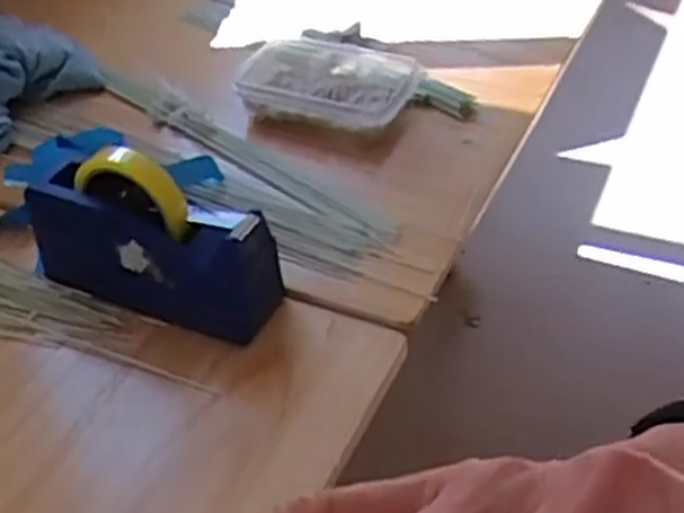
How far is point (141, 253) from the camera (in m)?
0.679
